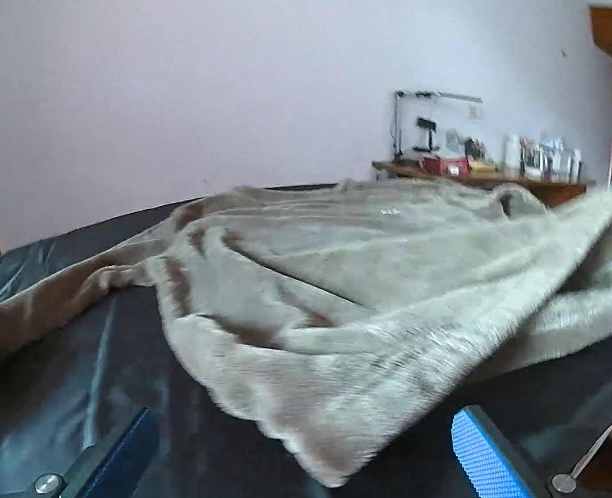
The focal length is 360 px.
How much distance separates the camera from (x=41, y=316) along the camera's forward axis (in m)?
0.283

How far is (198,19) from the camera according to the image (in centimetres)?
143.0

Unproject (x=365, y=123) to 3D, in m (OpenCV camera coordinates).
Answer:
(0.325, -0.699, 1.873)

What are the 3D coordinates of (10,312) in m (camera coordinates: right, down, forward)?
(-0.280, 0.048, 0.249)

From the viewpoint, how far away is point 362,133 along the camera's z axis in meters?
1.890

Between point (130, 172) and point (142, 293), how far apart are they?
1.472 metres

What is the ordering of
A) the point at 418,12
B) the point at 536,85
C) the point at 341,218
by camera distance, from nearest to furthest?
the point at 341,218, the point at 418,12, the point at 536,85

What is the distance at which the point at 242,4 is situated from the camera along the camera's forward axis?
1460 mm

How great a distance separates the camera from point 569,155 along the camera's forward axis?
7.490 ft

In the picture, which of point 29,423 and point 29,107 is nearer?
point 29,423

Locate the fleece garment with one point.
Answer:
[357, 300]

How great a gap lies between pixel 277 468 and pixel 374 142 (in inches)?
76.88

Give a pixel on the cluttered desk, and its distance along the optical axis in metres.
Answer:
(478, 176), 1.708 metres

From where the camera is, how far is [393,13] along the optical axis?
167.0 centimetres

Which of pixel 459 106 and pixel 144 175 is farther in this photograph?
pixel 459 106

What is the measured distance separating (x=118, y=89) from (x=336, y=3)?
1.177 meters

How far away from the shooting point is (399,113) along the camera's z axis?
1.900 metres

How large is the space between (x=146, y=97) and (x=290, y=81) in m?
0.708

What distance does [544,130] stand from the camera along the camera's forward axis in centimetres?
228.1
